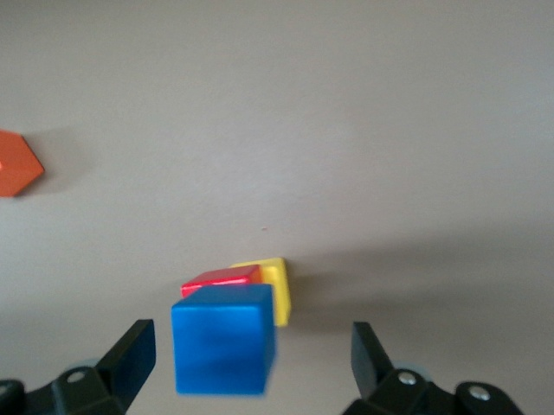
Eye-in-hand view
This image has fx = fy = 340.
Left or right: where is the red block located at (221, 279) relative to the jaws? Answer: Left
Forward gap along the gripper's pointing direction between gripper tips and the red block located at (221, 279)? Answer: 7.7 centimeters
